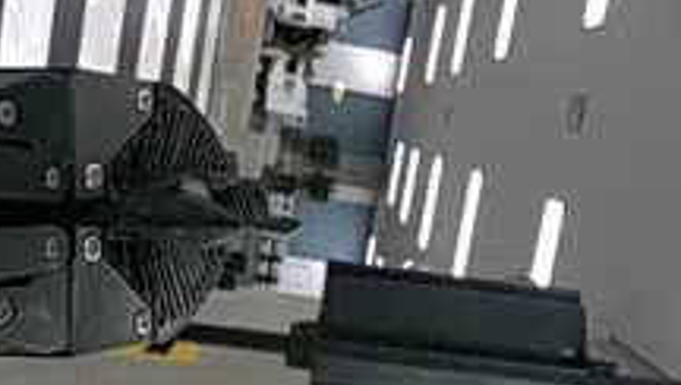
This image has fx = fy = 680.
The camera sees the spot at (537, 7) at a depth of 5.3 m.
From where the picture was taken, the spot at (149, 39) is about 4.1 m away.
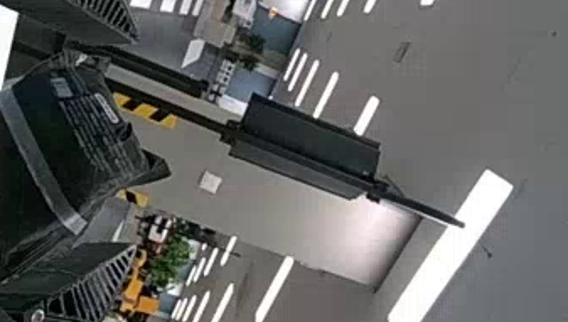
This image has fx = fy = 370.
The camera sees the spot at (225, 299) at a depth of 7.6 m.
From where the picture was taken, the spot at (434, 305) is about 2.2 m away.
